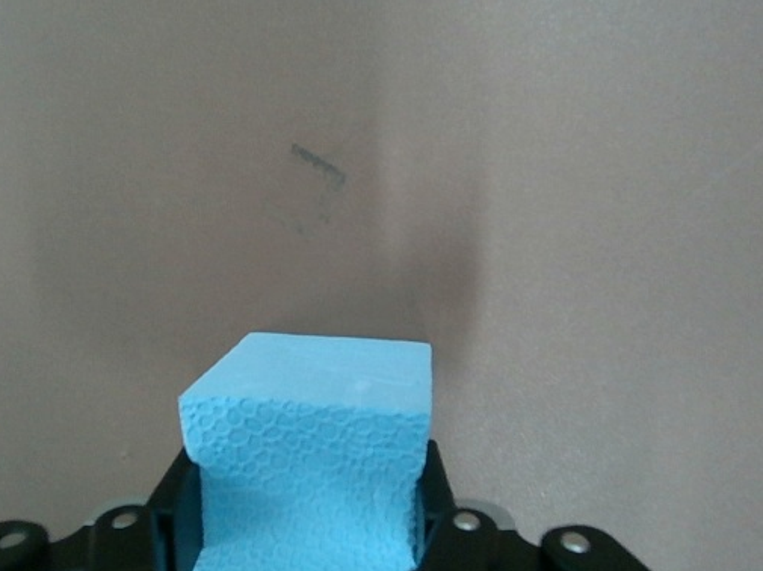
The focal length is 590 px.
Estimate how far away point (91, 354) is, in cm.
19.9
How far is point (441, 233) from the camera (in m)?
0.183
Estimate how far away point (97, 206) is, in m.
0.193
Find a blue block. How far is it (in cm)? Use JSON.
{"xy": [307, 428], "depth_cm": 13.0}
